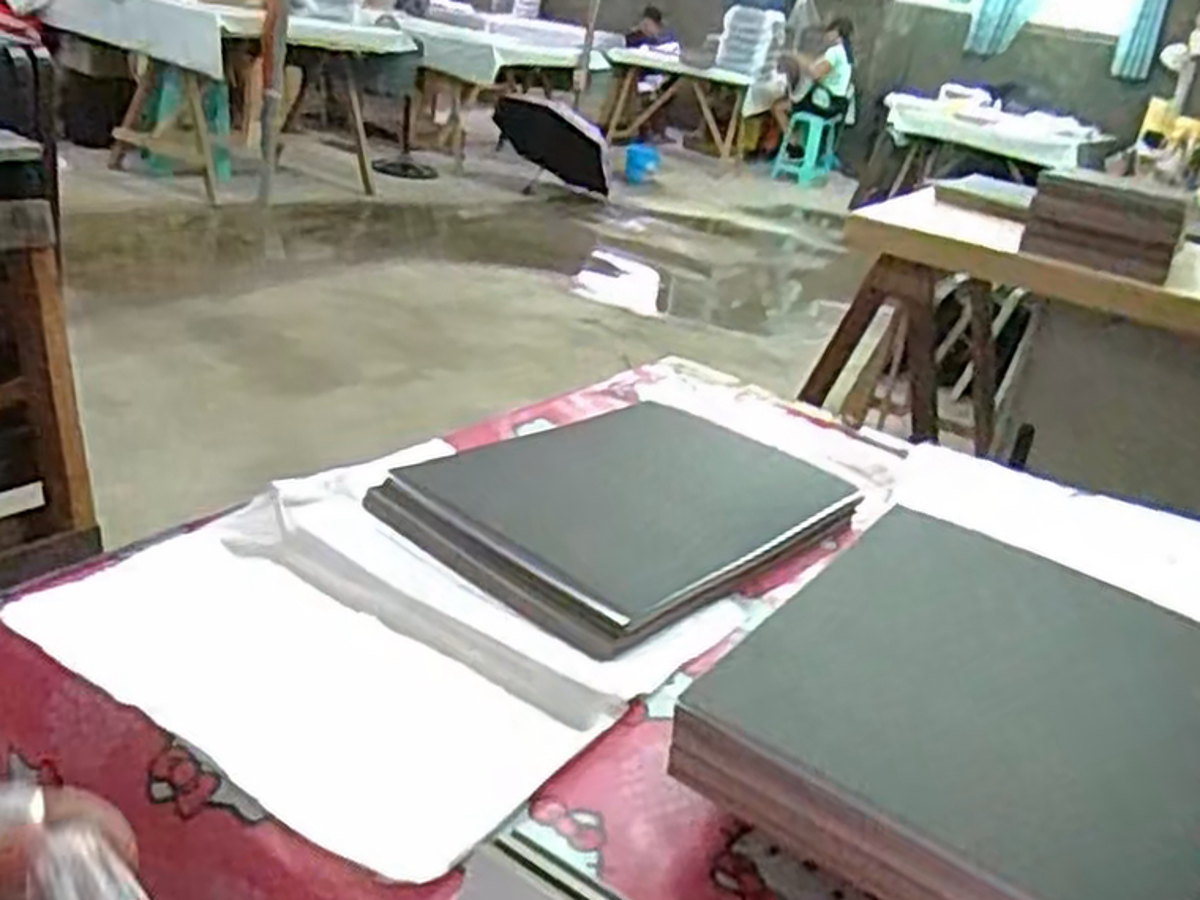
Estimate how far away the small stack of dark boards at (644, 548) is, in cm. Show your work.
Edge pixels: (365, 504), (860, 498)
True size ≈ 42.7 cm
Size in the image = √((860 − 365)² + (504 − 498)²) = 495 px
Focal length ≈ 1070 px
Distance = focal length × true size ÷ size in the image = 1070 × 42.7 ÷ 495 = 92.3 cm
